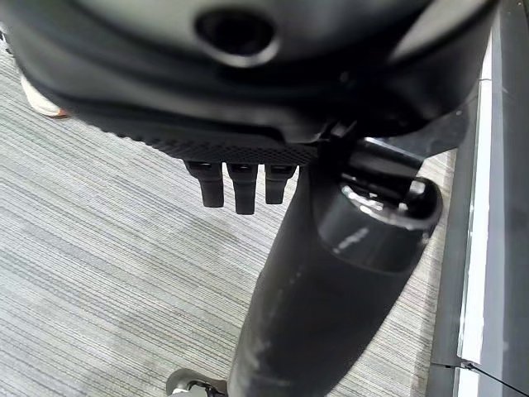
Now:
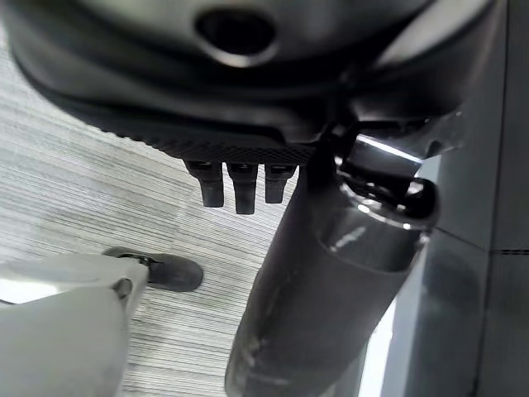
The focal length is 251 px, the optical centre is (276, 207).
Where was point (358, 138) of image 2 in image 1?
moved
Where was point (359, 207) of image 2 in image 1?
moved
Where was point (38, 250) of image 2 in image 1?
[112, 353]
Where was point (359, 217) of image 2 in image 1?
moved
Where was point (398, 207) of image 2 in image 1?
on the gripper
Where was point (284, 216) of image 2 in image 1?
on the gripper
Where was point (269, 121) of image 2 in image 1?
on the gripper
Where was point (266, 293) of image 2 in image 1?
on the gripper
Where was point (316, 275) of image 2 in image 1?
on the gripper
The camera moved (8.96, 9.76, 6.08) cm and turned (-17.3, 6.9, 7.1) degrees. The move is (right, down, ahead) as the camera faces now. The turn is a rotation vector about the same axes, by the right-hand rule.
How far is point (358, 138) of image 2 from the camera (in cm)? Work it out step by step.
Same point in image 1: it moved, so can't triangulate
Estimated depth ≈ 6.3 cm
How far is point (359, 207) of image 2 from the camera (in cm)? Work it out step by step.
Same point in image 1: it moved, so can't triangulate
Estimated depth ≈ 6.0 cm
